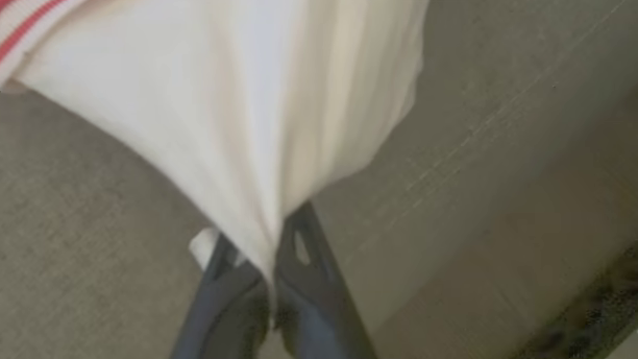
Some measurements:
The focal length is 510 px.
* **point (117, 292) vs point (373, 193) nearer camera:** point (117, 292)
* **point (433, 158) vs point (136, 316) nearer camera:** point (136, 316)
* **depth of point (17, 315) (cm):** 15
